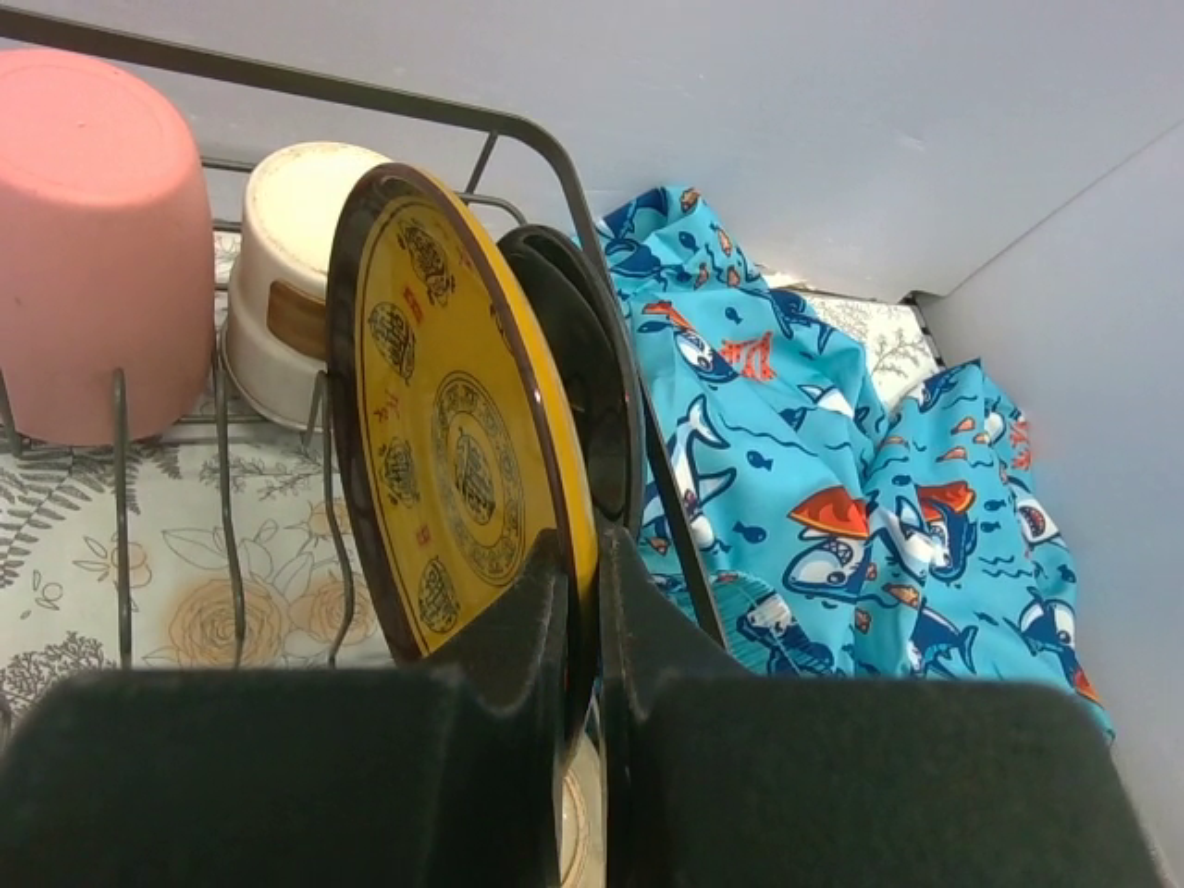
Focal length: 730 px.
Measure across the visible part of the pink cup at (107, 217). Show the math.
Actual size ~ 11.8 cm
Edges: (107, 63), (107, 444)
Size in the image = 444 - 63 = 381 px
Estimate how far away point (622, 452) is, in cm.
20.0
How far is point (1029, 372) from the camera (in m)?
0.558
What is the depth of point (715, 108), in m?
0.384
